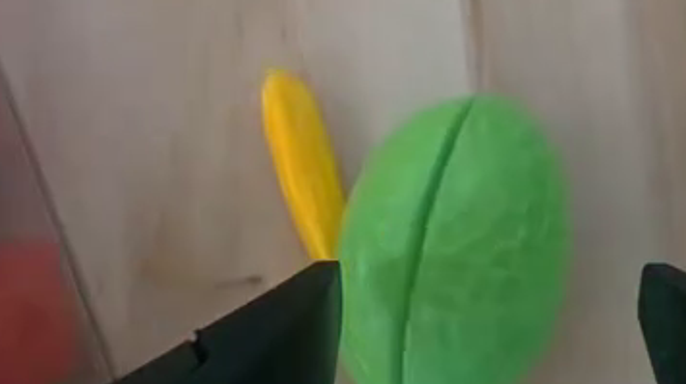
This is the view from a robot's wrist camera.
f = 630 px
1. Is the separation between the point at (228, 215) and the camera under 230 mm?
yes
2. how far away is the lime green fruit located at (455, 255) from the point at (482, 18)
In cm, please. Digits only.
7.7
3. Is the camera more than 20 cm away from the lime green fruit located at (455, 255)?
no
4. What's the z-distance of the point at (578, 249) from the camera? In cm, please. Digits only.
15.7
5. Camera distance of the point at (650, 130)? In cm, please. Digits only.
15.7
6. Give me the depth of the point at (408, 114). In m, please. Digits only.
0.162
